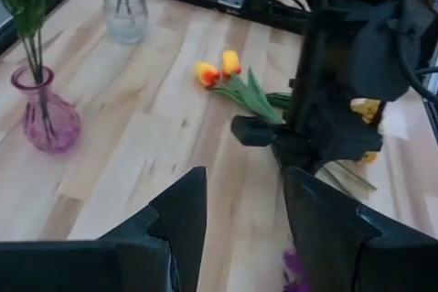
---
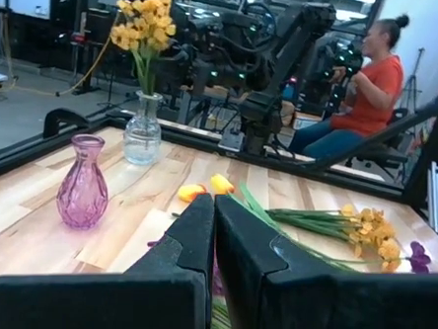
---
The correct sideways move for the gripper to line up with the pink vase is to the left.
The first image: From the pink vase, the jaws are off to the right as seen in the photo.
